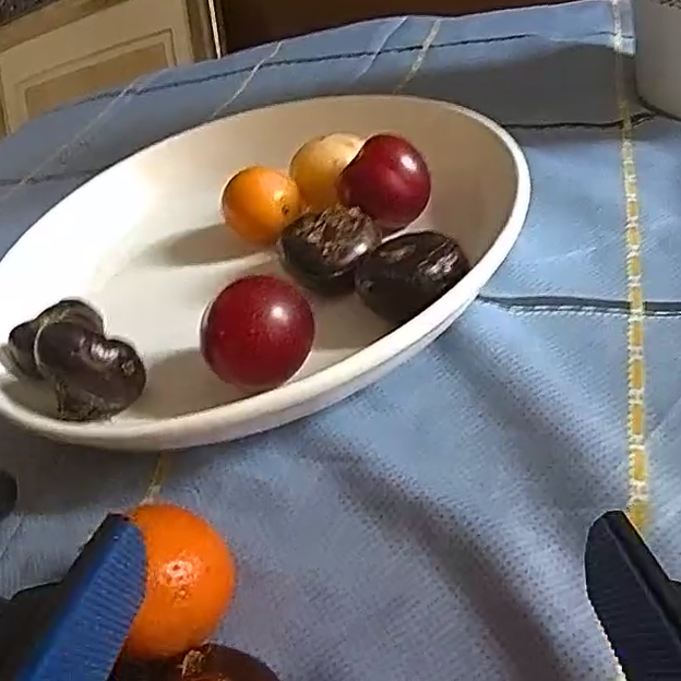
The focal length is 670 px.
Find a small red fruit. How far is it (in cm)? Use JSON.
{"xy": [385, 179], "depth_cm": 27.2}
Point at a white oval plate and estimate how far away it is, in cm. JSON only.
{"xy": [136, 243], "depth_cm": 34.2}
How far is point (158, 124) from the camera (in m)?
0.521
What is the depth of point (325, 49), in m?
0.559
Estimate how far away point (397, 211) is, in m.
0.277
